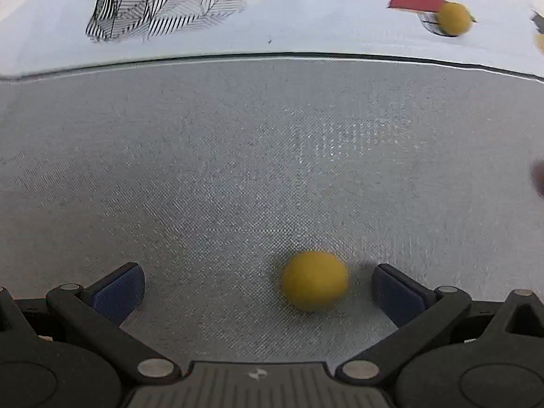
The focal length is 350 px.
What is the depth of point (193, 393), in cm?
5.3
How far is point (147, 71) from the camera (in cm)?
20.9
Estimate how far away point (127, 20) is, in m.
0.23
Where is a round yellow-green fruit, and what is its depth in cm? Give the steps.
Location: (315, 280)
Edges: (282, 281), (348, 281)
Apparent span = 348 - 282 = 66 px
Real span: about 2.7 cm
Depth = focal length * real span / apparent span = 350 * 2.7 / 66 = 14.3 cm
